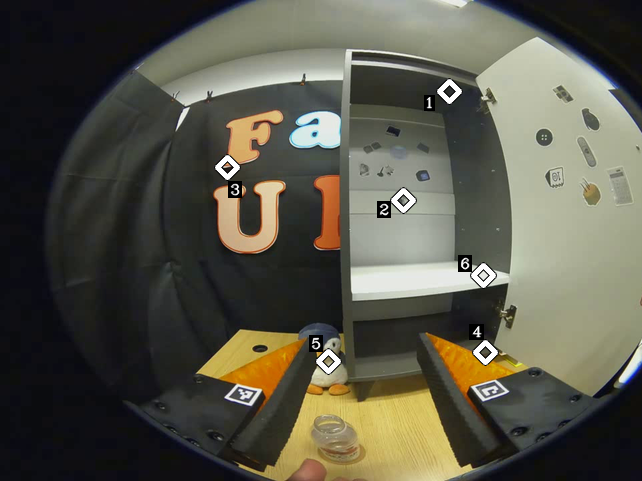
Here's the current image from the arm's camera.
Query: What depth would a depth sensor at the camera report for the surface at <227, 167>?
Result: Around 81.4cm
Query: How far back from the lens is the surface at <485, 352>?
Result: Around 30.1cm
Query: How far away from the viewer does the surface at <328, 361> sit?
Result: Around 42.8cm
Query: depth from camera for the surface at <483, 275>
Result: Around 34.6cm
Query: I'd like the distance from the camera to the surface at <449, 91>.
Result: Around 38.0cm
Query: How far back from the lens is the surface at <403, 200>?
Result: Around 58.6cm
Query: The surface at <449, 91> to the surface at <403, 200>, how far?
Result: Around 42.3cm
